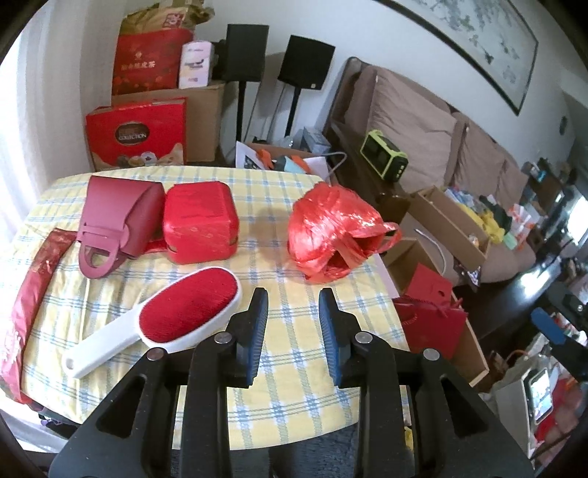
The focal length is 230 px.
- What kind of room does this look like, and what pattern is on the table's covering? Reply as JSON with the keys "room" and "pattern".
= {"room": "living room", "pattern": "checked"}
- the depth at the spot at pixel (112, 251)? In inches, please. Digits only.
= 7.2
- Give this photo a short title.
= Red items on a table
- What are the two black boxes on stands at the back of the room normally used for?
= Playing sound or music
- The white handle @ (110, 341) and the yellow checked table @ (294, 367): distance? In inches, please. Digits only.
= 6.6
